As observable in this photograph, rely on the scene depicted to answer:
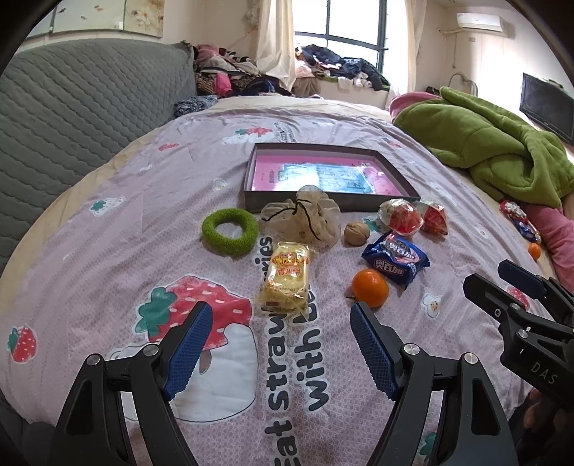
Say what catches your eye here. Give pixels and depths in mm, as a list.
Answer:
- bed (107, 258): 229 mm

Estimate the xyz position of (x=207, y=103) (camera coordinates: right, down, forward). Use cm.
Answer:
(-47.0, -88.8, 111.0)

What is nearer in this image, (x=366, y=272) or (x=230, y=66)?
(x=366, y=272)

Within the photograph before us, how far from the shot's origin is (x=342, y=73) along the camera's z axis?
2.118 metres

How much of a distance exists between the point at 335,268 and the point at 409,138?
2.261ft

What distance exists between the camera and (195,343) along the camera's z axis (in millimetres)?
90

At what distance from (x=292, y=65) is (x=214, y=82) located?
109.7 centimetres

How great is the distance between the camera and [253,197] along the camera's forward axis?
0.316m

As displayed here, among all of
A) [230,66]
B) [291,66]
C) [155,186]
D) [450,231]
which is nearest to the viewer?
[450,231]

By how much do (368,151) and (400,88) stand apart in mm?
2746

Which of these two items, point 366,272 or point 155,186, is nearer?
point 366,272

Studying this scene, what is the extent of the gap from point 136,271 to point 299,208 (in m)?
0.207

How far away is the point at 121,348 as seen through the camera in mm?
150

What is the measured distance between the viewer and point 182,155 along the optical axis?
0.477m

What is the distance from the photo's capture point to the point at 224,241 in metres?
0.248

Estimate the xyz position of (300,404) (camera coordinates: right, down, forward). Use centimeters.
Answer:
(1.3, 12.1, 13.8)

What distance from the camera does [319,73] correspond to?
209.8 cm

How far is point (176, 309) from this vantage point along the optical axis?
188mm
